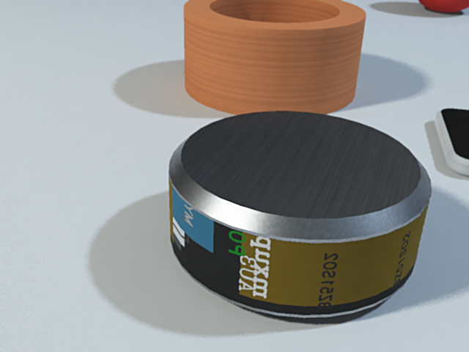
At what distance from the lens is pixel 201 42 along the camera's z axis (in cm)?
29.8

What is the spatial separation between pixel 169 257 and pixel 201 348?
0.04 metres

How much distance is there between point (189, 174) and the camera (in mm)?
166

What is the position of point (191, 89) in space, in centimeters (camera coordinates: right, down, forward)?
(-2.5, -5.0, 32.0)

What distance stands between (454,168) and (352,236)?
4.81 inches

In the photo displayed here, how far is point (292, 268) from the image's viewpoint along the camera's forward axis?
5.89 inches

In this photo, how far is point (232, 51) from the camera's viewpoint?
286mm

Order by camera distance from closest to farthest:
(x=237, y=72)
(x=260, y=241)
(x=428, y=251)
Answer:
(x=260, y=241)
(x=428, y=251)
(x=237, y=72)

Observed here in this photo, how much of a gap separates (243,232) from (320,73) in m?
0.16

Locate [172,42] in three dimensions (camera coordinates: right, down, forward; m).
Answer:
(-0.048, -0.104, 0.429)

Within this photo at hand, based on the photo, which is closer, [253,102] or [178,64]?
[253,102]

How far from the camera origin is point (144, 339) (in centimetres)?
15.4

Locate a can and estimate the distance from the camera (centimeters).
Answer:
(297, 213), 14.8 centimeters

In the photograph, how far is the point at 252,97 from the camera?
0.29 meters

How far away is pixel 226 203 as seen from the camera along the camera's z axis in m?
0.15

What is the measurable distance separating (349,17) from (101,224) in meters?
0.18

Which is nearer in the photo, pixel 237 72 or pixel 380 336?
pixel 380 336

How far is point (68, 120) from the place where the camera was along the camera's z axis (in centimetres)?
28.7
